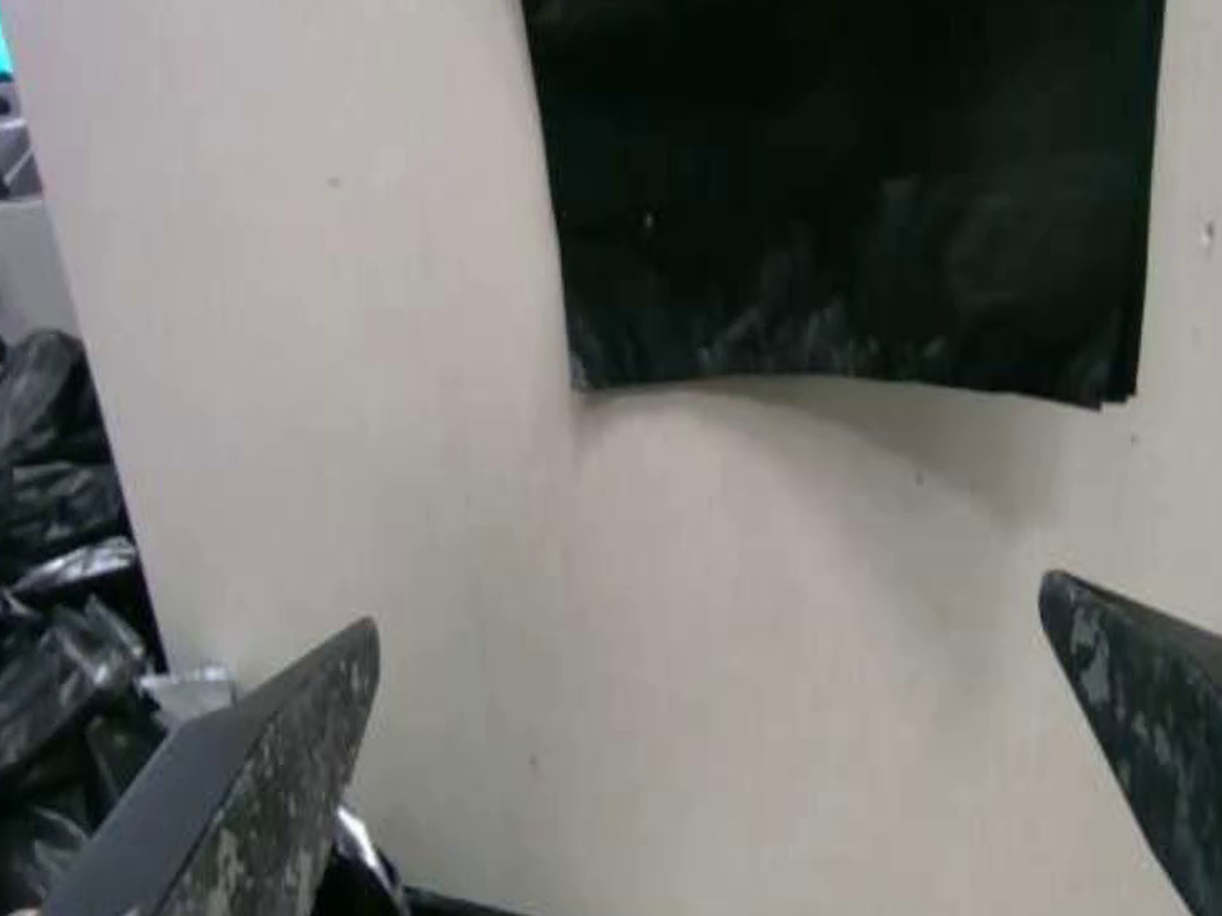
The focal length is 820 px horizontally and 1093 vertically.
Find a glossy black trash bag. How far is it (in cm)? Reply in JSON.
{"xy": [858, 155], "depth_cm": 38.3}
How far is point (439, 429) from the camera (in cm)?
55.3
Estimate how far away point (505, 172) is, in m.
0.48
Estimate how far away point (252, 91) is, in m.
0.52
